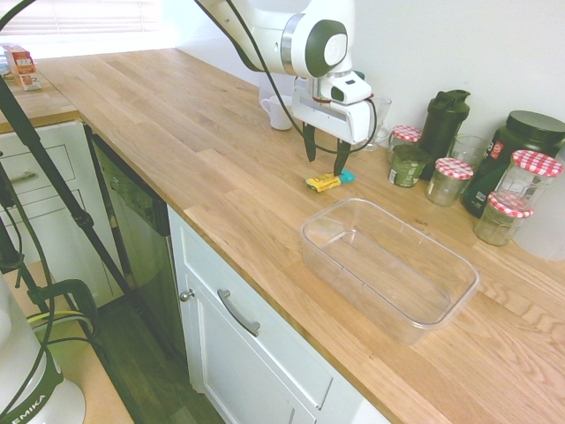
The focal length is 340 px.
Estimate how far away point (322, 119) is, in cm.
70.7
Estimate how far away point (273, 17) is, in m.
0.56
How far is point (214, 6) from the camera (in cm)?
45.8
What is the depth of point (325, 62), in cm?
54.1
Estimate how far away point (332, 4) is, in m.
0.55
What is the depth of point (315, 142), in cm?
79.2
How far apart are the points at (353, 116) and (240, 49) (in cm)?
22.8
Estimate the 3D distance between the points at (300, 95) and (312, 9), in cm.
20.8
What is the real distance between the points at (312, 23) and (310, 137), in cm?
28.1
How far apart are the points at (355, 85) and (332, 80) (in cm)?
4.3
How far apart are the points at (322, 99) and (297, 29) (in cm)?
16.5
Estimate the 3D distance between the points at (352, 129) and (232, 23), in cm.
27.3
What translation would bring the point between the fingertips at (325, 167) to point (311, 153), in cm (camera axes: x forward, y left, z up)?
0.9, 3.2, 3.4
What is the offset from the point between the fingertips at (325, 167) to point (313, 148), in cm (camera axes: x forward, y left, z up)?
0.7, 2.6, 4.4
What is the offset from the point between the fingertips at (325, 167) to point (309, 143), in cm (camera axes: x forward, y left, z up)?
-0.5, 3.7, 5.4
